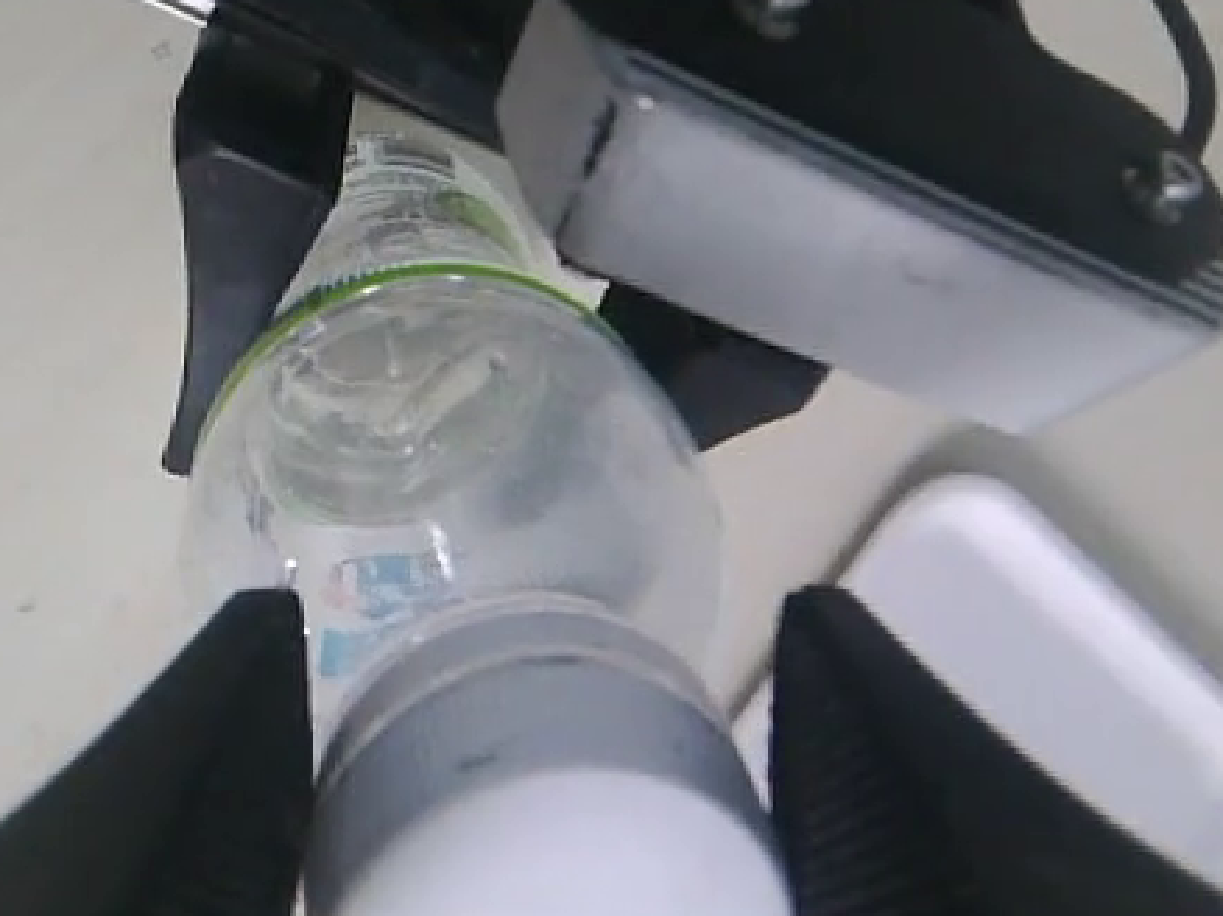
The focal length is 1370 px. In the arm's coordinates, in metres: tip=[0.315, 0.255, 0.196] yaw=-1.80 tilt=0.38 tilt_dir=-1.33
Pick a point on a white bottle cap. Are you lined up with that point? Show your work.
White bottle cap: at (543, 855)
Spot straight below the gripper: (419, 538)
Gap right in the image: about -0.013 m (as if seen from straight overhead; perspective puts the point's pixel right of the landing spot)
Gap up in the image: about 0.008 m (as if seen from straight overhead; perspective puts the point's pixel below the landing spot)
Image right, in the arm's axes = (cos(yaw), sin(yaw)) = (cos(-1.80), sin(-1.80)) = (-0.227, -0.974)
Image up, in the arm's axes = (-sin(yaw), cos(yaw)) = (0.974, -0.227)
Move = gap right * image right + gap up * image up = -0.013 * (-0.227, -0.974) + 0.008 * (0.974, -0.227) = (0.011, 0.011) m
Goal = tip + move = (0.315, 0.255) + (0.011, 0.011) = (0.326, 0.266) m
Distance to move = sqrt(0.011^2 + 0.011^2) = 0.016 m
Lined up (within 0.02 m)? 0.016 < 0.02, so yes
